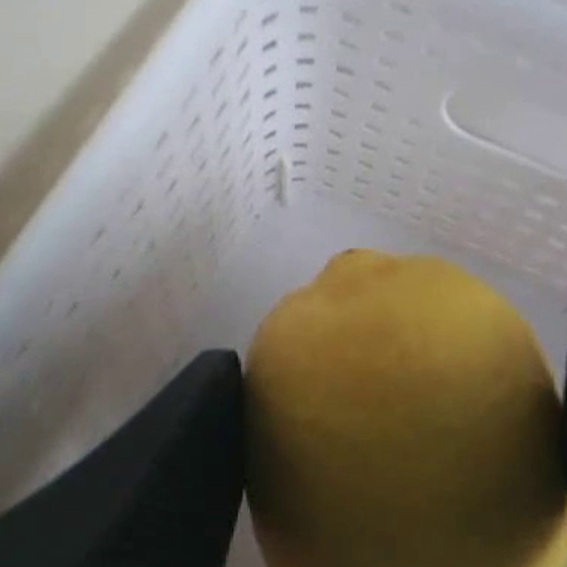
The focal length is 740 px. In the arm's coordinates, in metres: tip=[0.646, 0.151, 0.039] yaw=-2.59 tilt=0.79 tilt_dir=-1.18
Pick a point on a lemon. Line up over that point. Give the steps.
Lemon: at (406, 419)
Where the gripper would land: (403, 402)
Offset right in the image ≈ -0.003 m
Offset up in the image ≈ -0.004 m
Image right, in the arm's axes = (cos(yaw), sin(yaw)) = (cos(-2.59), sin(-2.59)) = (-0.852, -0.524)
Image up, in the arm's axes = (-sin(yaw), cos(yaw)) = (0.524, -0.852)
Move = offset right * image right + offset up * image up = -0.003 * (-0.852, -0.524) + (-0.004) * (0.524, -0.852) = (0.000, 0.005) m
Goal = tip + move = (0.646, 0.151) + (0.000, 0.005) = (0.646, 0.156) m
Distance to move = sqrt(0.000^2 + 0.005^2) = 0.005 m
Lined up already (within 0.02 m)? 0.005 < 0.02, so yes
